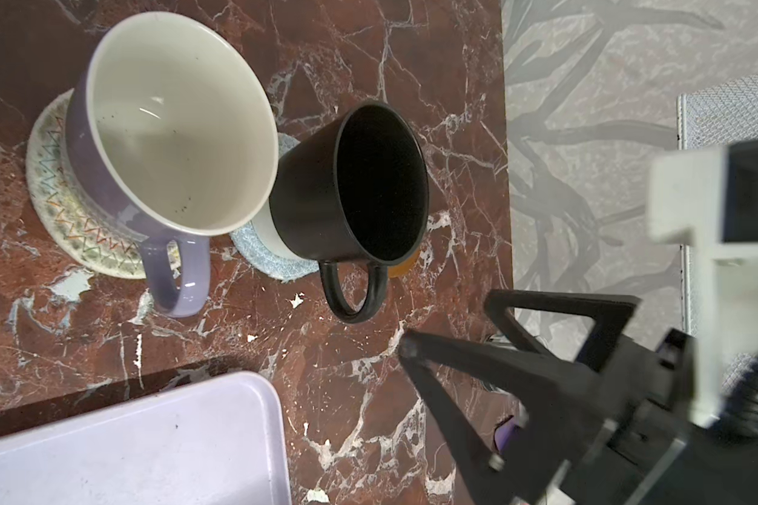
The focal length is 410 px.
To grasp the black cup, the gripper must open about 0.101 m.
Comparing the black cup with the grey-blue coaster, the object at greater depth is the grey-blue coaster.
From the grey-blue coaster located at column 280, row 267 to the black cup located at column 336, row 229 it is 0.099 m.
